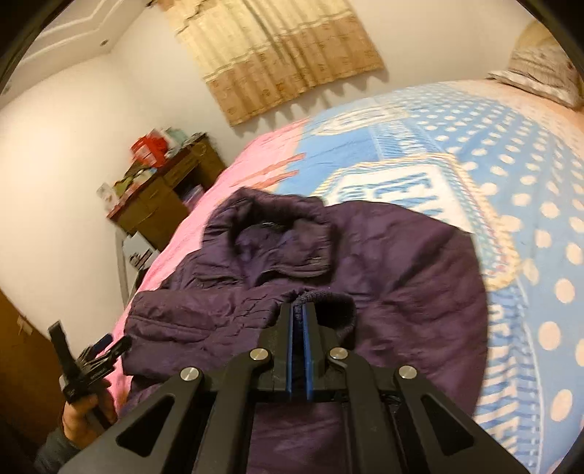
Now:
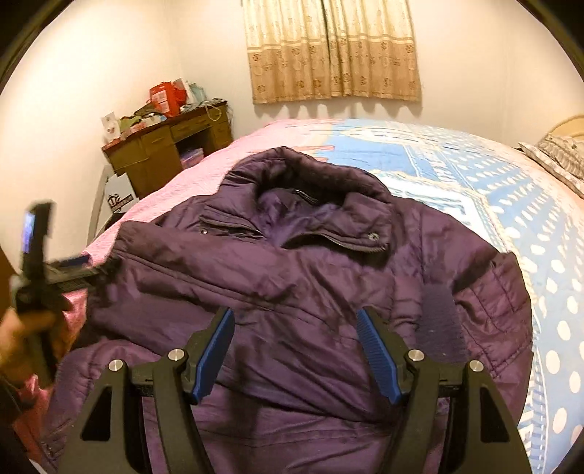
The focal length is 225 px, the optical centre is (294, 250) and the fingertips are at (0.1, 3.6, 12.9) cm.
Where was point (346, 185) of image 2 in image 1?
[291, 214]
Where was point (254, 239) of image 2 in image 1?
[232, 284]
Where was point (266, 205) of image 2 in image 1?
[240, 248]
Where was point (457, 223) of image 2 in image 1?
[406, 213]
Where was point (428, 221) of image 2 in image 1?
[372, 224]
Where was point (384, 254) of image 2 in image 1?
[328, 272]
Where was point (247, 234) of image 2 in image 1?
[228, 281]
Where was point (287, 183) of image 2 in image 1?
[257, 218]
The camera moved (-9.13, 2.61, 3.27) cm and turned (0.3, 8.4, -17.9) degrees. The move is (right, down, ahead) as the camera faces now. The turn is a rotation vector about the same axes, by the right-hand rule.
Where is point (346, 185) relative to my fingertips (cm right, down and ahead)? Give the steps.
Match in image 1: (291, 214)
Lens distortion: small
With the camera's turn undone = (291, 214) rotated by (-0.3, -8.4, 17.9) degrees = (269, 211)
Parallax in x = 269 - 346 = -77 px
Pixels from centre = 269 - 294 = -25 px
Depth = (focal length * move right - pixels from centre * move ahead) / parallax = (225 * (-9.13) - (-25) * 3.27) / (-77) = (-2054.25 - (-81.75)) / (-77) = -1972.5 / (-77) = 25.6 cm
Right of the camera ≈ 6.3 cm
Down from the camera ≈ -7.8 cm
Offset = (right, down, depth) - fingertips = (6.3, -7.8, 25.6) - (0.1, 3.6, 12.9) = (6.2, -11.4, 12.7) cm
Between the fingers? no
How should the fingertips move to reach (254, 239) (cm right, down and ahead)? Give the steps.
Match in image 1: (232, 284)
Lens distortion: small
With the camera's turn undone = (232, 284) rotated by (-0.3, -8.4, 17.9) degrees = (187, 260)
Parallax in x = 187 - 254 = -67 px
Pixels from centre = 187 - 294 = -107 px
Depth = (focal length * move right - pixels from centre * move ahead) / parallax = (225 * (-9.13) - (-107) * 3.27) / (-67) = (-2054.25 - (-349.89)) / (-67) = -1704.36 / (-67) = 25.4 cm
Right of the camera ≈ -4.5 cm
Down from the camera ≈ -1.4 cm
Offset = (right, down, depth) - fingertips = (-4.5, -1.4, 25.4) - (0.1, 3.6, 12.9) = (-4.6, -5.0, 12.5) cm
Between the fingers? no
